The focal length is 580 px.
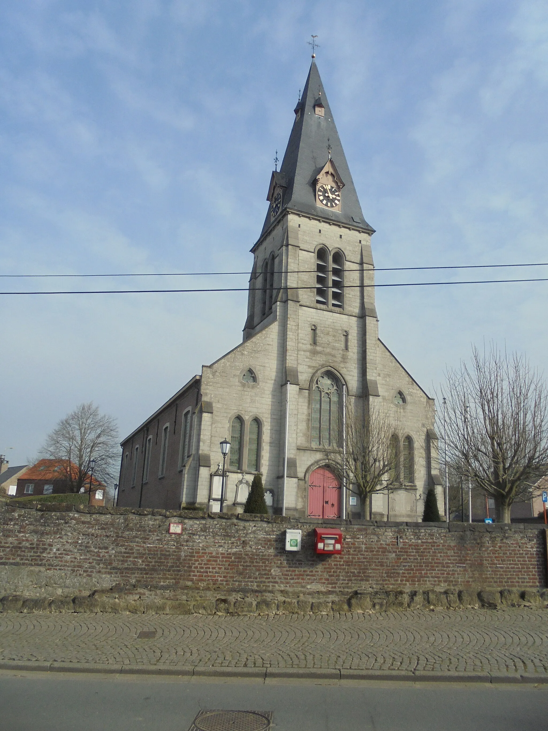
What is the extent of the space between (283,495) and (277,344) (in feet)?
25.2

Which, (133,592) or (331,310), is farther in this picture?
(331,310)

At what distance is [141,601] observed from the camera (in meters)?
11.4

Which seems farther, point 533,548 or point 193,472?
point 193,472

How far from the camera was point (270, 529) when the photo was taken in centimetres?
1223

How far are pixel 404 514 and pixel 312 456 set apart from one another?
17.8 feet

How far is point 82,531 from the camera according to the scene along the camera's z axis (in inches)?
461

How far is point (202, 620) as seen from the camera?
35.2 ft

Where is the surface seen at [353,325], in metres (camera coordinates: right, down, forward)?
(4.33, -2.21, 31.70)

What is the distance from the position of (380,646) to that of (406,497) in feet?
67.7

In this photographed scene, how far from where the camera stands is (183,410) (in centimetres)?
3039

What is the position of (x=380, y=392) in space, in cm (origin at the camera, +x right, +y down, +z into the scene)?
(560, 144, 3044)

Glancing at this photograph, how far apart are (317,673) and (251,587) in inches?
168

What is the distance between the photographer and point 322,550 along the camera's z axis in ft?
39.2

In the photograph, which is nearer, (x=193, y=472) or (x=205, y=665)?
(x=205, y=665)

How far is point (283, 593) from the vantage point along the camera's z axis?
39.0 ft

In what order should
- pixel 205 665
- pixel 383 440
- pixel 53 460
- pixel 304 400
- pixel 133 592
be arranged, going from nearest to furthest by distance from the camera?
pixel 205 665, pixel 133 592, pixel 383 440, pixel 304 400, pixel 53 460

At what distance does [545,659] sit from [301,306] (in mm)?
23757

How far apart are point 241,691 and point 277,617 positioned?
4.13 m

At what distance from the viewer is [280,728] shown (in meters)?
5.93

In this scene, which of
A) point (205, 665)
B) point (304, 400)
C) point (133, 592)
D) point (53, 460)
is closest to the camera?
point (205, 665)

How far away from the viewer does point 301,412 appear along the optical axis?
1133 inches

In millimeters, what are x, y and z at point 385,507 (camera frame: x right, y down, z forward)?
(5493, 6943, 28375)
